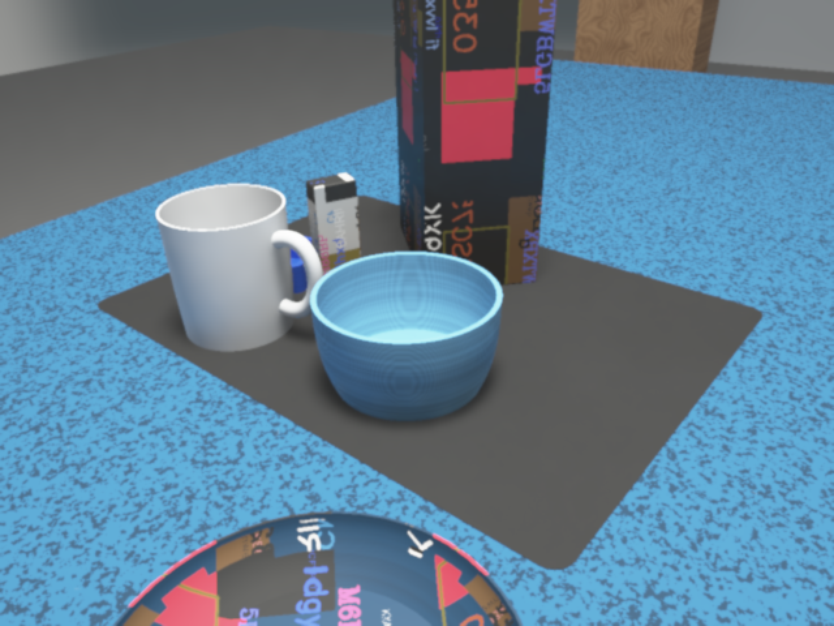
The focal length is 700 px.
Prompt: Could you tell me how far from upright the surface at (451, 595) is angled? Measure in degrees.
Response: 47 deg

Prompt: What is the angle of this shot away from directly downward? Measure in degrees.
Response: 60 deg

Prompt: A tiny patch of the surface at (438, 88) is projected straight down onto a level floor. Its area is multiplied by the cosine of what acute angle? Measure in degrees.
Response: 90 deg

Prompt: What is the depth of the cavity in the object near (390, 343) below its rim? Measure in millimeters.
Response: 50 mm

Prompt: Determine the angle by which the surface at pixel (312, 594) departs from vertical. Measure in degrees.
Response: 88 deg

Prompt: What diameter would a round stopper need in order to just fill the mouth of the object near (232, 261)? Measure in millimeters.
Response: 75 mm

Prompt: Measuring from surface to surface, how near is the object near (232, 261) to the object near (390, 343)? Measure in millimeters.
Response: 10 mm

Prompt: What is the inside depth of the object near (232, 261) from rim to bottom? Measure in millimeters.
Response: 79 mm

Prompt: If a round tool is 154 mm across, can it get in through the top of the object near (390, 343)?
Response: no

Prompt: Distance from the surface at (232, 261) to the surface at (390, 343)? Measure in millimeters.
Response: 125 mm

